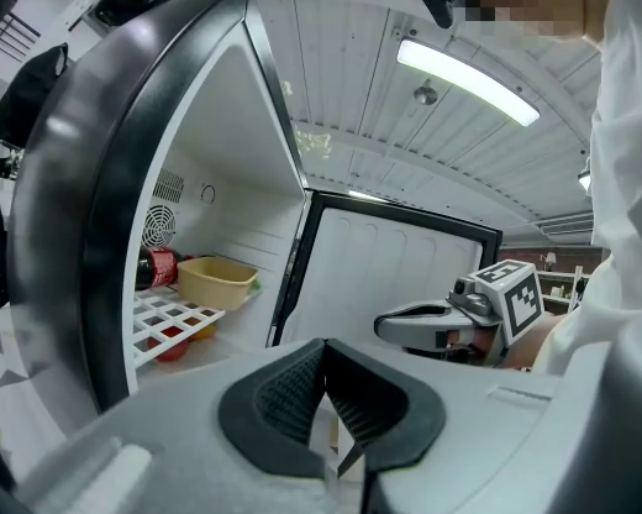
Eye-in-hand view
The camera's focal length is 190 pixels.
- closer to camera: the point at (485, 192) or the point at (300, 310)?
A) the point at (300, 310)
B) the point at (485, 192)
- A
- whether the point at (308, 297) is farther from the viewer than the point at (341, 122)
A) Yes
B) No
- B
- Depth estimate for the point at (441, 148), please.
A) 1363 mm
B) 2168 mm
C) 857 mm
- B
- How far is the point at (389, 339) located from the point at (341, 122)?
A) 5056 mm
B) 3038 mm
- B
